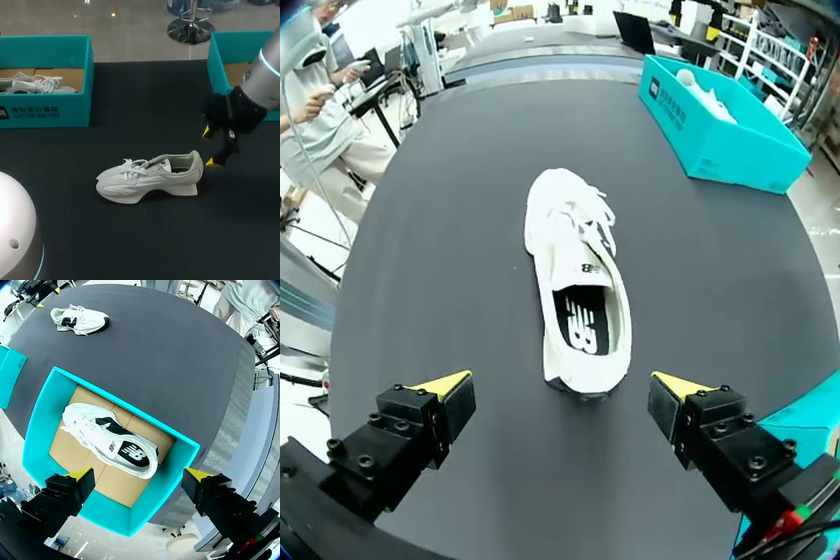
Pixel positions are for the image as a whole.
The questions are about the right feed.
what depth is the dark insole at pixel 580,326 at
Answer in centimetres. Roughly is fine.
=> 25 centimetres
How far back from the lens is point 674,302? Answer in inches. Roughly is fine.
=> 12 inches
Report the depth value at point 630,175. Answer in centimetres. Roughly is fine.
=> 38 centimetres
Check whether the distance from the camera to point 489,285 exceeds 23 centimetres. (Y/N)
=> Y
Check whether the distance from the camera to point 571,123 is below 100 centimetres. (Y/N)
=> Y
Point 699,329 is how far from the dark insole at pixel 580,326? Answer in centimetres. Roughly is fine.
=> 16 centimetres
